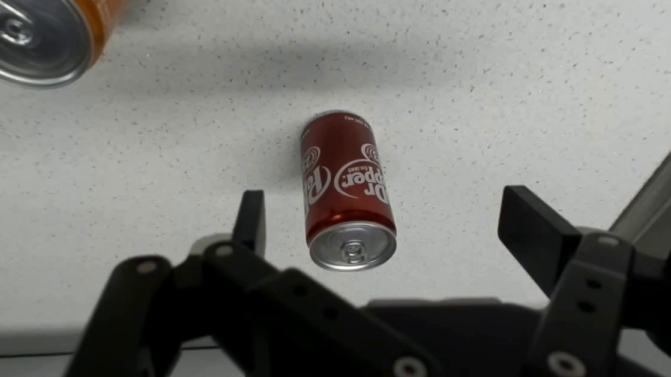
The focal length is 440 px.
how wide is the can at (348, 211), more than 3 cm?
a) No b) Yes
b
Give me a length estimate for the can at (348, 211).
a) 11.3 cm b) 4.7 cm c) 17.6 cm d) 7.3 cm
a
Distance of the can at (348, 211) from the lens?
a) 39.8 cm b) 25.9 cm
b
